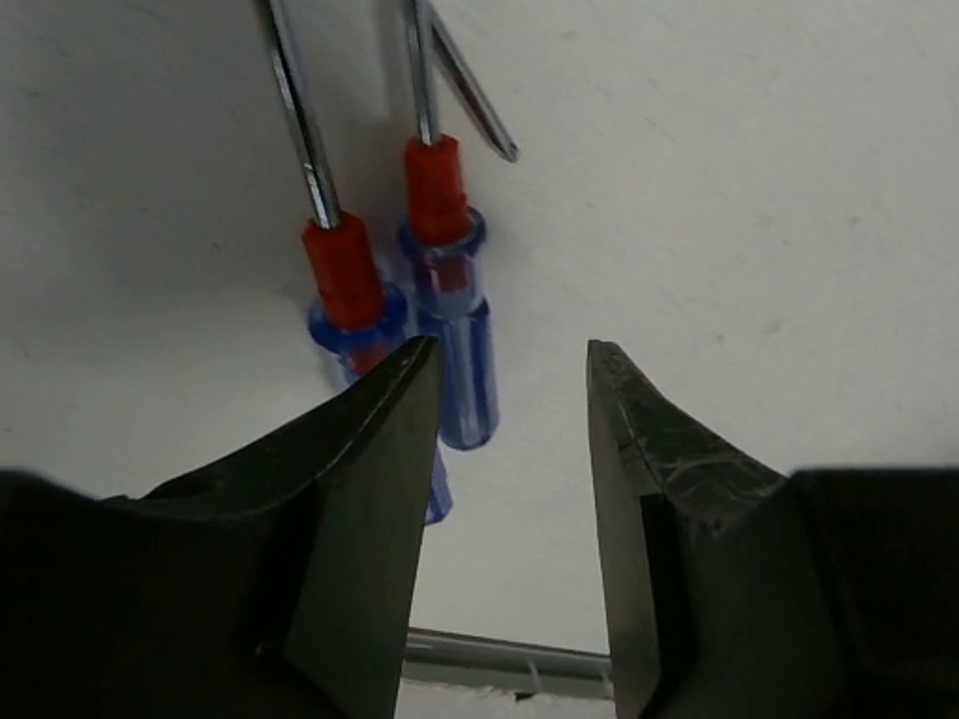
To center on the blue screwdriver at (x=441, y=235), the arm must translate left.
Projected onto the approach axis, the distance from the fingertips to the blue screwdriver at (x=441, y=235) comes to 3.0 centimetres.
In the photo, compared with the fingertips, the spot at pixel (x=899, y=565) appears lower.
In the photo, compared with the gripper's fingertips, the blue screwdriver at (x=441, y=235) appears higher.
